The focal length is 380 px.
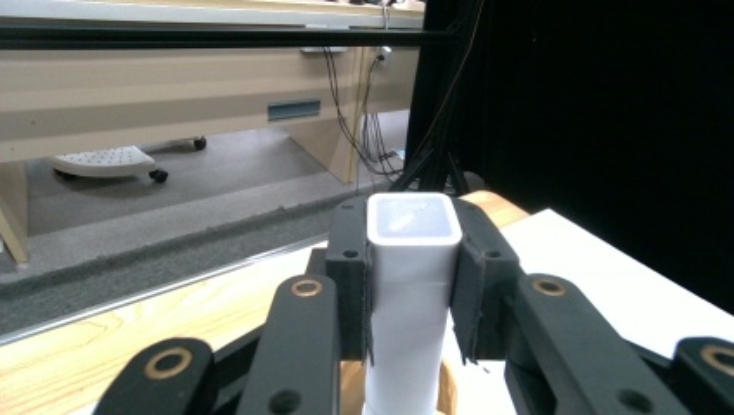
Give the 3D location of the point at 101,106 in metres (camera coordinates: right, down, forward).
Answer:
(-0.752, -0.286, 1.058)

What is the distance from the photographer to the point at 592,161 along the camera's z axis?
115.4 centimetres

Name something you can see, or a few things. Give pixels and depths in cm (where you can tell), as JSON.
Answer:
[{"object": "upright white square tube", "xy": [411, 294], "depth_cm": 9.2}, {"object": "holder", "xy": [445, 388]}]

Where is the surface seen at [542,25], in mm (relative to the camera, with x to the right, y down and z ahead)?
(568, -584, 1193)

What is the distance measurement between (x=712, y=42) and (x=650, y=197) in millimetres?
400

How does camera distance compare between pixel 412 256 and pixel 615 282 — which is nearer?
pixel 412 256

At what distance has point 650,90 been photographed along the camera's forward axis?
3.212ft

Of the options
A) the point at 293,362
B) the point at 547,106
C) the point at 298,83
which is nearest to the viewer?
the point at 293,362

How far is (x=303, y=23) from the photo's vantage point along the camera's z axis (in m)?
1.18

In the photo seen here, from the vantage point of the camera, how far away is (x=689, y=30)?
88.1cm

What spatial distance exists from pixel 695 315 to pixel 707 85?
80.1 centimetres

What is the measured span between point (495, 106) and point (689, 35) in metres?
0.59

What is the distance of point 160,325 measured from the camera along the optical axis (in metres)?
0.31

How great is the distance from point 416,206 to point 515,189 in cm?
144.6

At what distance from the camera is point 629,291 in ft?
1.29

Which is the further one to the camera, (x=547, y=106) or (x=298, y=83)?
(x=298, y=83)

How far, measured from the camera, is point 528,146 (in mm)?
1338

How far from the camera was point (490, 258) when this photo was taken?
75mm
